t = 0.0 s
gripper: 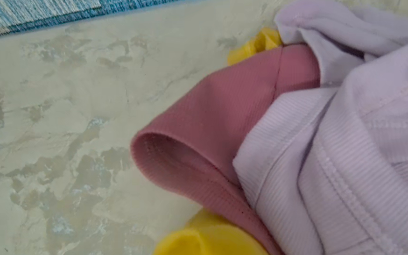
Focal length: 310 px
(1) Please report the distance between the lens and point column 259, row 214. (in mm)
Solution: 180 millimeters.
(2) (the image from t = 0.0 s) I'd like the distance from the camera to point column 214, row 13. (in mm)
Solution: 383 millimeters.
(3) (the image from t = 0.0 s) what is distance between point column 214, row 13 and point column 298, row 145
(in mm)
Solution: 245 millimeters.
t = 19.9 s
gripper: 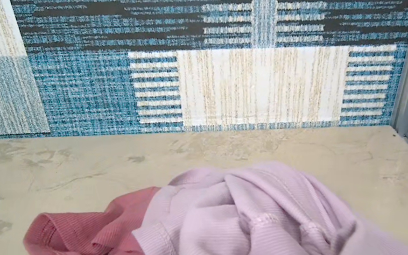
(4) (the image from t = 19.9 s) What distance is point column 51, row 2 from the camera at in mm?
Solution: 465 millimeters.
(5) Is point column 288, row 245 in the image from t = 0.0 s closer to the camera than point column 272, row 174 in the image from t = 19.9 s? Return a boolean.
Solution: True
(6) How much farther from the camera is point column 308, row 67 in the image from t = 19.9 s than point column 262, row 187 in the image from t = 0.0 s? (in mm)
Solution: 294 millimeters.
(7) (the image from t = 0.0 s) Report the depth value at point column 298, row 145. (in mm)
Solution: 180 millimeters.
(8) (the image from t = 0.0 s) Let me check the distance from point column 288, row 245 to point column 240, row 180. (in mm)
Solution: 47 millimeters.
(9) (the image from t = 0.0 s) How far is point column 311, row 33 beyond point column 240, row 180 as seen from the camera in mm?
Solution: 76 millimeters.
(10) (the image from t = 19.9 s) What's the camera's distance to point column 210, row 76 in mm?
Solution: 490 millimeters.
